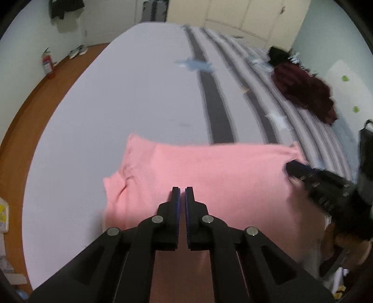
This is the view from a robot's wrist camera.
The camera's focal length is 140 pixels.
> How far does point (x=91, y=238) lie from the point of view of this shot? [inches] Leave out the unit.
4.8
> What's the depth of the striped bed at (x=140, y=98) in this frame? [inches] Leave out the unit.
9.5
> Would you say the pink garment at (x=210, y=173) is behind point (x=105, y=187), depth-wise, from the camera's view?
yes
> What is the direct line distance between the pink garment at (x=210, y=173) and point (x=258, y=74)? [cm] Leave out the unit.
48.4
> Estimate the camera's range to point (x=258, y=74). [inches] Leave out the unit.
16.8
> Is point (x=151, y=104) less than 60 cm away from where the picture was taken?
yes
